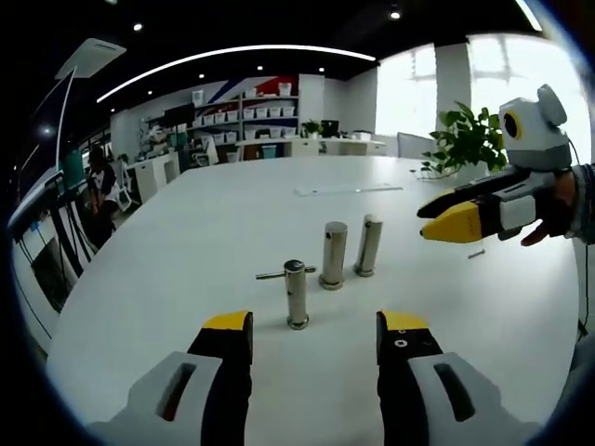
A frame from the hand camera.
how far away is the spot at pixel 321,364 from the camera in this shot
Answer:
0.117 m
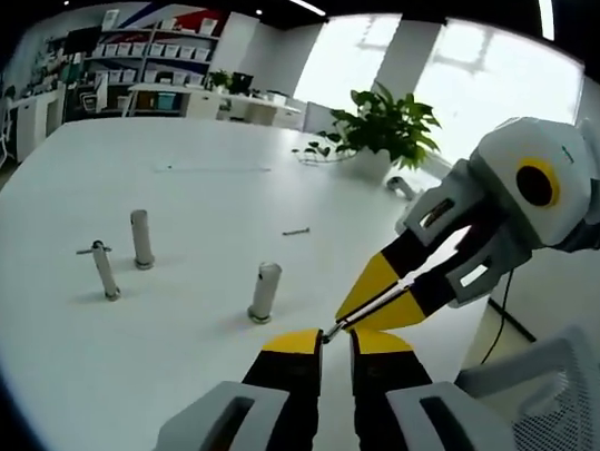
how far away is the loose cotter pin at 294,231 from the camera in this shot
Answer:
0.380 m
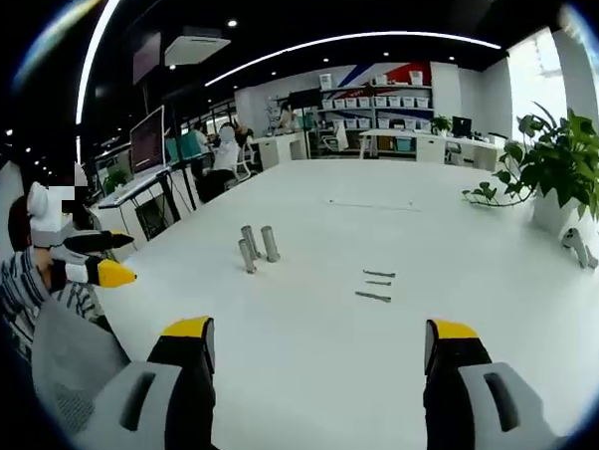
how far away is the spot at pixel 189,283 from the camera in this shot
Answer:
0.347 m
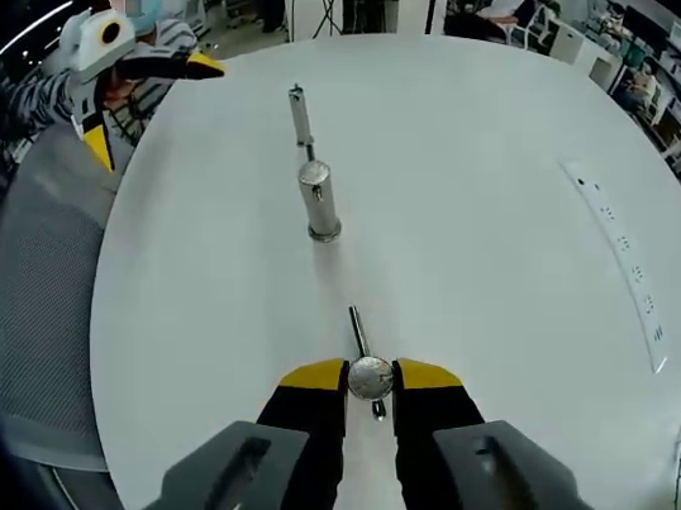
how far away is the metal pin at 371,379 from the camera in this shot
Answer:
0.104 m
